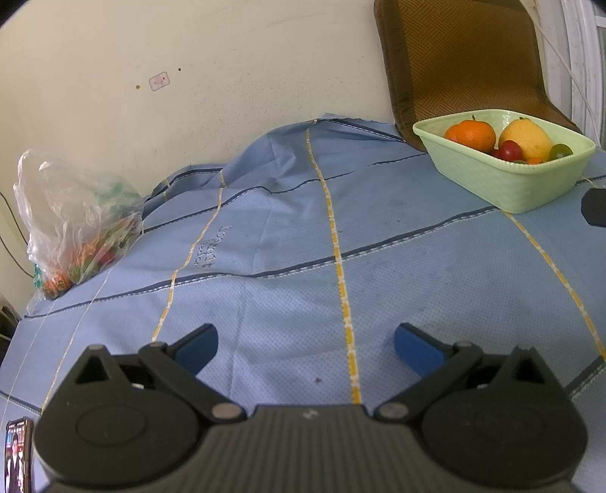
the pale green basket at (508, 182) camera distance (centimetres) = 17.7
